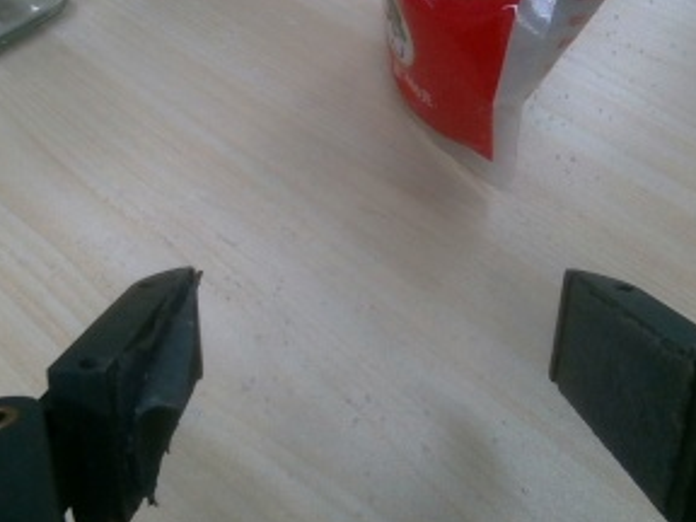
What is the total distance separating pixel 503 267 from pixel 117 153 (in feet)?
0.43

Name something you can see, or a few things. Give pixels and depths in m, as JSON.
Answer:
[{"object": "pouch", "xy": [470, 59], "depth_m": 0.138}]

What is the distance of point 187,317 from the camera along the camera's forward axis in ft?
0.29

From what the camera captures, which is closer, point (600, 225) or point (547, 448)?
point (547, 448)

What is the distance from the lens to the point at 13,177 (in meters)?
0.17

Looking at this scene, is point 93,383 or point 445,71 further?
point 445,71

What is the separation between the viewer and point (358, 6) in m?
0.22

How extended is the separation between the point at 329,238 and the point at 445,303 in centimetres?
4.0

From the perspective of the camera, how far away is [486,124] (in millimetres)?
152

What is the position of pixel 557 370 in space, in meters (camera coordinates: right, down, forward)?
(0.039, 0.021, 0.099)

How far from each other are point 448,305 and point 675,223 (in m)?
0.08

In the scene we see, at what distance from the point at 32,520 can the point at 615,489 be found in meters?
0.13

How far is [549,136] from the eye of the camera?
18.8 cm

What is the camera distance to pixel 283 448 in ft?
0.42

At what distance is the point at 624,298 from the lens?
0.279 ft

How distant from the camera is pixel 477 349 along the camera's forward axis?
145mm

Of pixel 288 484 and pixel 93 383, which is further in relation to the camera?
pixel 288 484

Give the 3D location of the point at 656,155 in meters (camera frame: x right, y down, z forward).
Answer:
(0.107, -0.037, 0.187)
